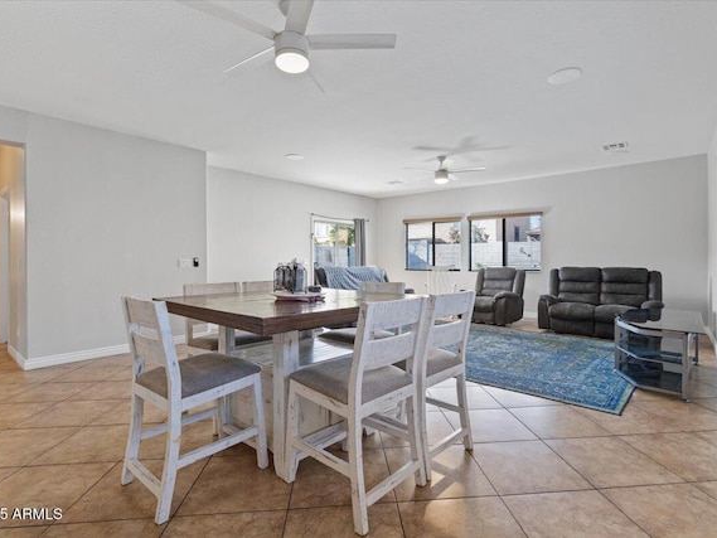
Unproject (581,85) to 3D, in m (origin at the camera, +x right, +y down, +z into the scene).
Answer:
(1.81, -1.49, 2.97)

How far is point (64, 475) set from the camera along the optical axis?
192cm

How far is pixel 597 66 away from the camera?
8.75 ft

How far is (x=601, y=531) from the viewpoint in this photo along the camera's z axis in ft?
4.69

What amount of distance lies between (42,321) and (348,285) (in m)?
3.74

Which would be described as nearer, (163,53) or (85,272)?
(163,53)

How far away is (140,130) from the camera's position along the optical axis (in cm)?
419

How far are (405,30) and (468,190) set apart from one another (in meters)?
5.33

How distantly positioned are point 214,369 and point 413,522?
1.09 m

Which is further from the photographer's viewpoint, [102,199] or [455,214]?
[455,214]

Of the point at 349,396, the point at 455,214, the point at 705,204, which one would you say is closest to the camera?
the point at 349,396

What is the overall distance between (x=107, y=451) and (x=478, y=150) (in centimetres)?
472

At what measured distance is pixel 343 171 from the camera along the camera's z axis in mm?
6094

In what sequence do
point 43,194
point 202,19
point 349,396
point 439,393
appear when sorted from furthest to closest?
point 43,194 > point 439,393 > point 202,19 > point 349,396

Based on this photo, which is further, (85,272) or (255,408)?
(85,272)

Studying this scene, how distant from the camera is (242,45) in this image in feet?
8.31

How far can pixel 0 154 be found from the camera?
15.8 feet

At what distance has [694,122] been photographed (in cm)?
381

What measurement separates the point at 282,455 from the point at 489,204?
20.6 ft

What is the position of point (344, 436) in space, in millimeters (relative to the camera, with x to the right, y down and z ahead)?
(-68, 875, 1969)

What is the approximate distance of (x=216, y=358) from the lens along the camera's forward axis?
6.37 ft

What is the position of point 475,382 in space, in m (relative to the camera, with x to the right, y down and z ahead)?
(1.01, 0.98, 3.19)

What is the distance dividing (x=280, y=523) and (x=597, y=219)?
6271 millimetres
